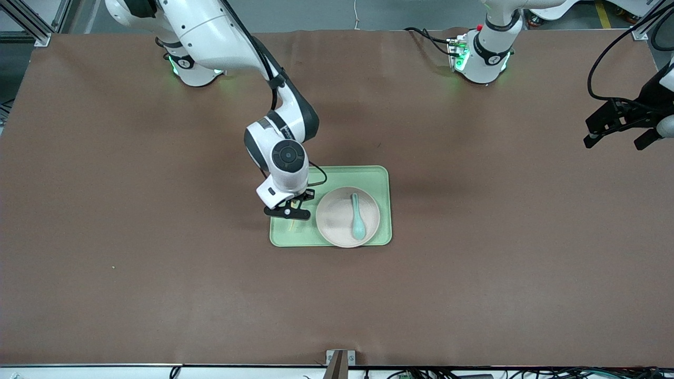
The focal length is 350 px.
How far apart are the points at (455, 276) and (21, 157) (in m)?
1.51
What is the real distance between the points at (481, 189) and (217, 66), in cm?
87.5
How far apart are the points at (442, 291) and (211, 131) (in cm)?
93.8
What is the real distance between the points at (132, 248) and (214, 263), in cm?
27.0
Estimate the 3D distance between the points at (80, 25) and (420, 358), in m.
3.08
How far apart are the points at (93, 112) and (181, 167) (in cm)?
42.3
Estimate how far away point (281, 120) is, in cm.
77.1
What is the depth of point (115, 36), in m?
1.39
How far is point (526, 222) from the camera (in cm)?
109.7
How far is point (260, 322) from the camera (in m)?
1.01
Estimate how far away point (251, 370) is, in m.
0.97
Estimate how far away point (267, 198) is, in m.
0.85
